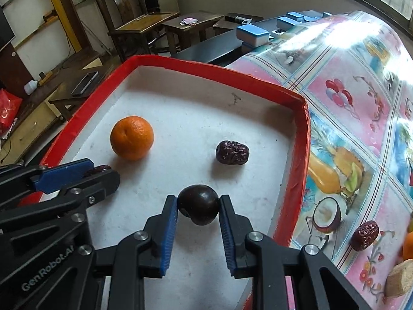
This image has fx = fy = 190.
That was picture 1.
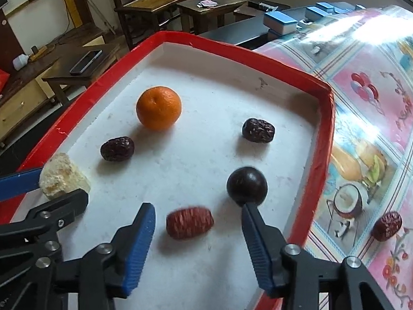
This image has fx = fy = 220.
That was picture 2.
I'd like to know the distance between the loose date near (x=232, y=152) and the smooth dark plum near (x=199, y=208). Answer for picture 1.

50 millimetres

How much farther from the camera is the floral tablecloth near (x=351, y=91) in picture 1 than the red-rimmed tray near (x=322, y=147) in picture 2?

23 millimetres

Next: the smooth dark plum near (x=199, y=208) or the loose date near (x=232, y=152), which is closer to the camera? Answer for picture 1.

the smooth dark plum

